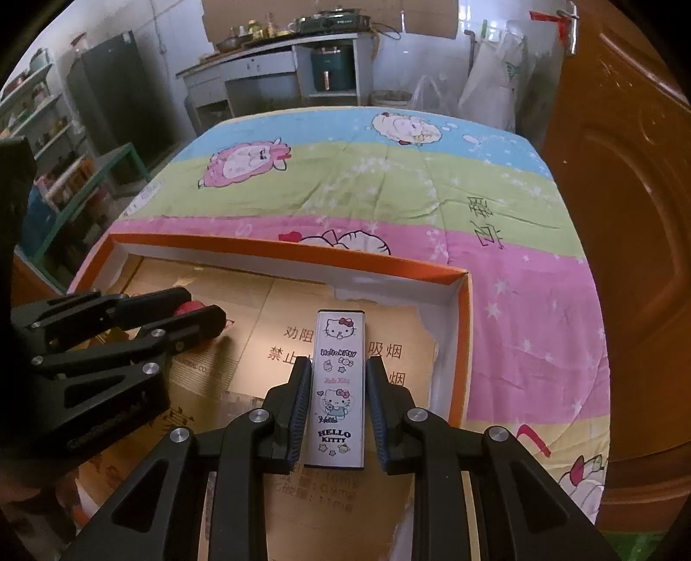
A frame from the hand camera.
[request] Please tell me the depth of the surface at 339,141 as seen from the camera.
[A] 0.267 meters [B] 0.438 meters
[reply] A
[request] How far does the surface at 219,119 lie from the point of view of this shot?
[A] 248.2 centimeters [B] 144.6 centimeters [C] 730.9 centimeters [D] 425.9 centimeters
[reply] B
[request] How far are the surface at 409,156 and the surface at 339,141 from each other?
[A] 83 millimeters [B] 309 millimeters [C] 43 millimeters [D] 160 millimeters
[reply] A
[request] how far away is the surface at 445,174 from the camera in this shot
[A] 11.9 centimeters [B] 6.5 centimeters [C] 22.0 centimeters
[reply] C
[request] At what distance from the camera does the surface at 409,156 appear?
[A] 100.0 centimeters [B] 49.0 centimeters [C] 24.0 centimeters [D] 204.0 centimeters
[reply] C
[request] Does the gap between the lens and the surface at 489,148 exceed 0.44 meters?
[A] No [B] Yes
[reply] A
